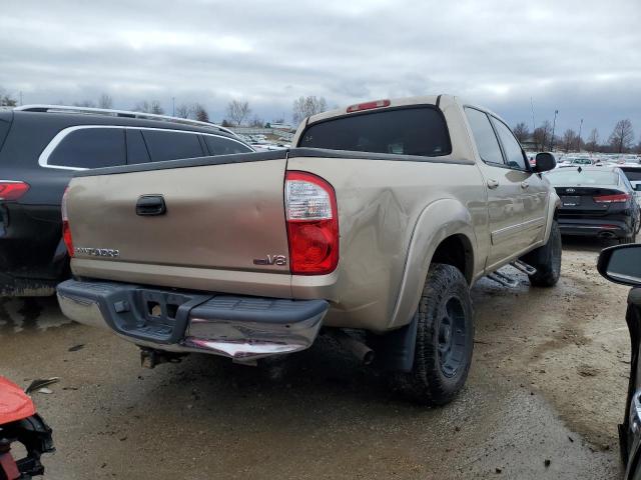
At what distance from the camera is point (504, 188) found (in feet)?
13.9

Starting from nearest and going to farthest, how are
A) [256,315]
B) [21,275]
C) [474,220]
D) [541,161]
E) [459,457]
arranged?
[256,315] < [459,457] < [474,220] < [21,275] < [541,161]

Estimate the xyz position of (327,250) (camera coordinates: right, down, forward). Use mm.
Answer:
(29, 47, 2287)

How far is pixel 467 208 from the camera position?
3416 millimetres

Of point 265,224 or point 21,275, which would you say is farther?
point 21,275

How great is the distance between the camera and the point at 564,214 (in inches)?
353

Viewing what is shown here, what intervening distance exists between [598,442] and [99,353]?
11.7 feet

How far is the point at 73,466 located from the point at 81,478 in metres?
0.13

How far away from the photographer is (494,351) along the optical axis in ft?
13.5

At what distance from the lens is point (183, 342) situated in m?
2.41

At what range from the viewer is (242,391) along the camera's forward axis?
11.3ft

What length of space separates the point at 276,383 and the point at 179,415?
693mm

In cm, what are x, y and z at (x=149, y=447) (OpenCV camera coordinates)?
(-93, 113, 281)

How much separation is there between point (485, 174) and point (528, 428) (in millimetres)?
1834

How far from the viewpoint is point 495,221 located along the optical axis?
402 cm

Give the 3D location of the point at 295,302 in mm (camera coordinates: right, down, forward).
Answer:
(-111, 282, 2322)

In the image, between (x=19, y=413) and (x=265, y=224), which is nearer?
(x=19, y=413)

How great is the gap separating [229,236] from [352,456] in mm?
1314

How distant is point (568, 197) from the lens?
8.88m

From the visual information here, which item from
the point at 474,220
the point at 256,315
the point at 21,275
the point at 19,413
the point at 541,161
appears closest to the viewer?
the point at 19,413

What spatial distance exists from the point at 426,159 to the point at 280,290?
1.31 metres

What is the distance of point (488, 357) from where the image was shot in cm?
399

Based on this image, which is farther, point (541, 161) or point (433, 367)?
point (541, 161)
